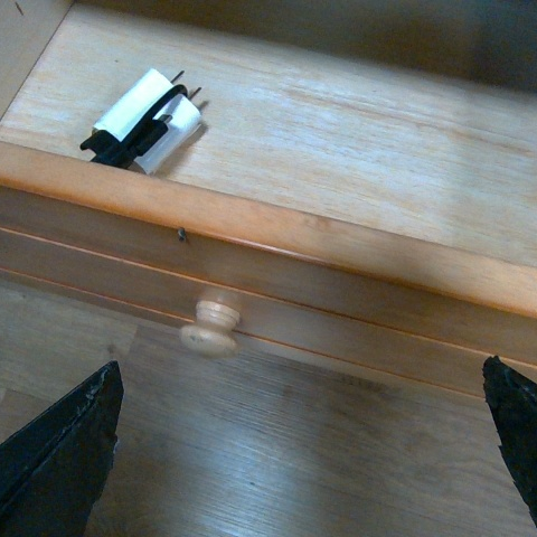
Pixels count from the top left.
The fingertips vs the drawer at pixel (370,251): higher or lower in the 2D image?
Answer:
lower
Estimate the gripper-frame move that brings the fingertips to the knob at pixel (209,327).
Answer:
2.7 centimeters to the left / 3.1 centimeters down / 5.8 centimeters forward
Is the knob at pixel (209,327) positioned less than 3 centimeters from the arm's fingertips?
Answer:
no
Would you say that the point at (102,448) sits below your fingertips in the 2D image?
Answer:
yes
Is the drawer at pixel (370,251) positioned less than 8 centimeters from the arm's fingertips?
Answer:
yes
